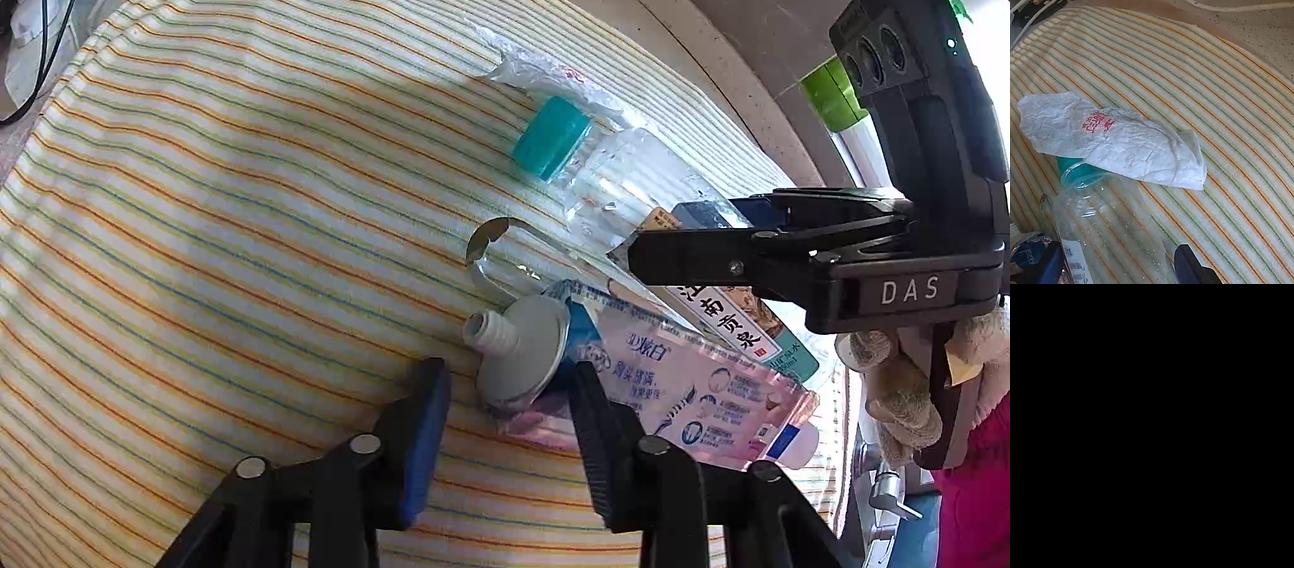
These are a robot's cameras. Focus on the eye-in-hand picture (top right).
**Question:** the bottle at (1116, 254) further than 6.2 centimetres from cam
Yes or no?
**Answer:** Yes.

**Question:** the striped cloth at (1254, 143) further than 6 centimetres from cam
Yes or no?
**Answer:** Yes.

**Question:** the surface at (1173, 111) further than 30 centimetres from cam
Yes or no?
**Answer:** No.

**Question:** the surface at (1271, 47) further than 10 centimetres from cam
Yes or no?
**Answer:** Yes.

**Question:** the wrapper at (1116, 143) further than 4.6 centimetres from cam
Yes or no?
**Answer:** Yes.

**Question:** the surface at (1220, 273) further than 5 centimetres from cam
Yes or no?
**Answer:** Yes.

